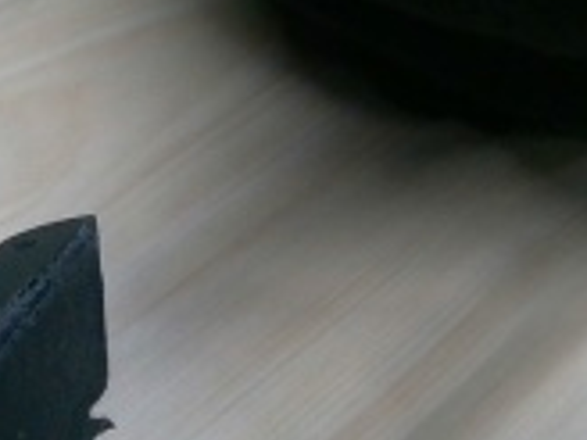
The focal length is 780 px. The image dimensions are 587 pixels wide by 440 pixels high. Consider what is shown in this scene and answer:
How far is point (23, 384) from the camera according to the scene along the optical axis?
0.077 m

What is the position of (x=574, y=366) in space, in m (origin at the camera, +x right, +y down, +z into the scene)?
(0.064, 0.034, 0.176)

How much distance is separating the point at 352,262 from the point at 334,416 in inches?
1.53

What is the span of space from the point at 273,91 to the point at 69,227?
0.130 metres

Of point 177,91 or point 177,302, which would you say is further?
point 177,91

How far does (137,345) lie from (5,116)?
0.076 meters

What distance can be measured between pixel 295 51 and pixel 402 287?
81mm

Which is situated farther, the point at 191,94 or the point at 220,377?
the point at 191,94

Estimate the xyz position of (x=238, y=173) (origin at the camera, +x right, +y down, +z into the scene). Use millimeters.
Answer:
(-14, -12, 200)

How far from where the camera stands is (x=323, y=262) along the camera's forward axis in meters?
0.187

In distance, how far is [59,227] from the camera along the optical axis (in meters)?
0.095

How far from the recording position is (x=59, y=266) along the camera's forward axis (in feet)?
0.282

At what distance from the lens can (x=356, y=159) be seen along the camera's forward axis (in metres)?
0.205

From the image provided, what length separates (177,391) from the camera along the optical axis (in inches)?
6.52

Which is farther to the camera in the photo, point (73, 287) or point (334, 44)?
point (334, 44)

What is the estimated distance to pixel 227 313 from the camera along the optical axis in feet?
0.582

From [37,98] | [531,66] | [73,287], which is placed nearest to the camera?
[73,287]

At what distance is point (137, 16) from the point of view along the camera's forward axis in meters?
0.230

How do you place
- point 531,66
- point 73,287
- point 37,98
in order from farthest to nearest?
point 37,98 → point 531,66 → point 73,287

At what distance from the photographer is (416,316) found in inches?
7.09

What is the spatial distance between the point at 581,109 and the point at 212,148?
0.302 ft

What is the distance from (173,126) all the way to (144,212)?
2.9 cm

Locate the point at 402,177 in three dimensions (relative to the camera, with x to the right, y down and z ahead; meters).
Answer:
(0.029, -0.011, 0.203)
